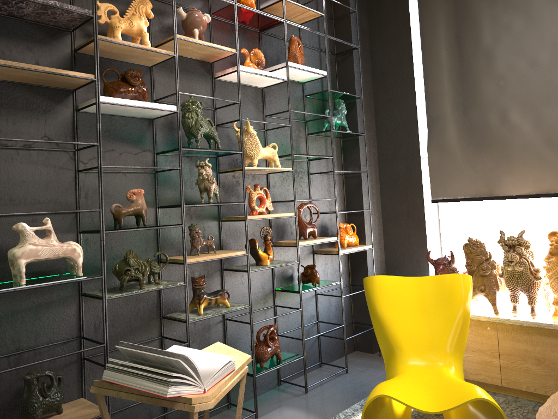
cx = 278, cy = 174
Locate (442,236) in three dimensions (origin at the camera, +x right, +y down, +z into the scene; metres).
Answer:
(1.50, 0.57, 4.44)

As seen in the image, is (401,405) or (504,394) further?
(504,394)

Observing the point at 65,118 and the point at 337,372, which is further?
the point at 337,372

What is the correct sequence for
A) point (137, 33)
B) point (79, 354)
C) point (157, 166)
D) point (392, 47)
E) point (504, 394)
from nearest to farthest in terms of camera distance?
1. point (79, 354)
2. point (137, 33)
3. point (157, 166)
4. point (504, 394)
5. point (392, 47)

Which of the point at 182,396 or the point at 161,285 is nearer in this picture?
the point at 182,396

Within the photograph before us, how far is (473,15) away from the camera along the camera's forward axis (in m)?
3.95

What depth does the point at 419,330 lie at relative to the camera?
285 cm

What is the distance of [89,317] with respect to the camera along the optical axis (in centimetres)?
263

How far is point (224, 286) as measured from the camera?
3.33 m

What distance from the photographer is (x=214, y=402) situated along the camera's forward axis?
7.02ft

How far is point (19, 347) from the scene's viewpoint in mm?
2371

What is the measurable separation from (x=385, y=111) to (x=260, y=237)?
180 centimetres

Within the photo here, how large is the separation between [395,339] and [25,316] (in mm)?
2016

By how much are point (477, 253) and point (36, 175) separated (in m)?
2.78

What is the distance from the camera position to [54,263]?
99.4 inches

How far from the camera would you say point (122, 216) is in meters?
2.63

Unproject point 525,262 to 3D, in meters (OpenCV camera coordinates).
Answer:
(1.58, 0.56, 3.10)

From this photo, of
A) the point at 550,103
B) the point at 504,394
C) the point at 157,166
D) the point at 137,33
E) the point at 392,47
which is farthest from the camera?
the point at 392,47

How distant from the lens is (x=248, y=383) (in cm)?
342

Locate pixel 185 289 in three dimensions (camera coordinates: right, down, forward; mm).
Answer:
(-539, 662, 2782)

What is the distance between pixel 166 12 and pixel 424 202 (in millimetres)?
2652

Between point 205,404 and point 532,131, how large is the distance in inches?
120

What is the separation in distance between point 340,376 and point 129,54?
2819mm
